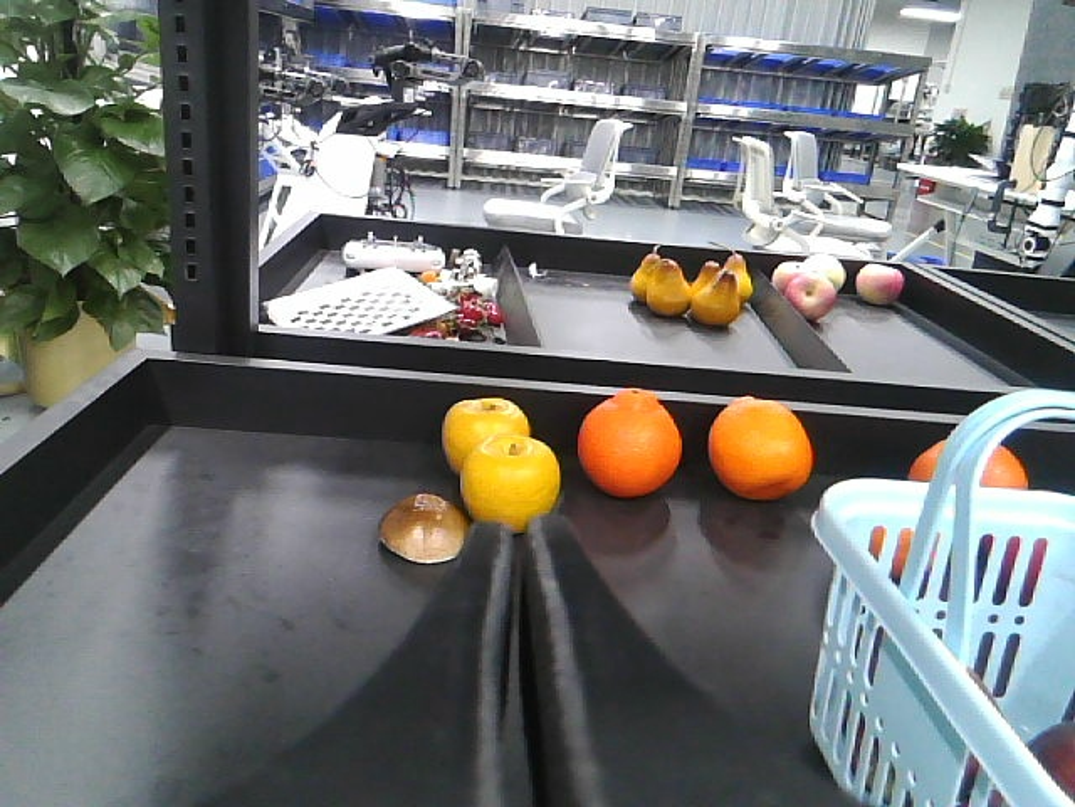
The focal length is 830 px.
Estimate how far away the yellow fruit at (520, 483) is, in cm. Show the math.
Physical span ≈ 7.8 cm
Endpoints: (462, 467), (557, 494)
Apparent span = √((557 - 462)² + (494 - 467)²) = 99 px
Depth = focal length · physical span / apparent span = 830 · 7.8 / 99 = 65.4 cm
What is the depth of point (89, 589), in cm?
54.0
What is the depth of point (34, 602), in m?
0.522
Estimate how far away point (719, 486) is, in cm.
79.5
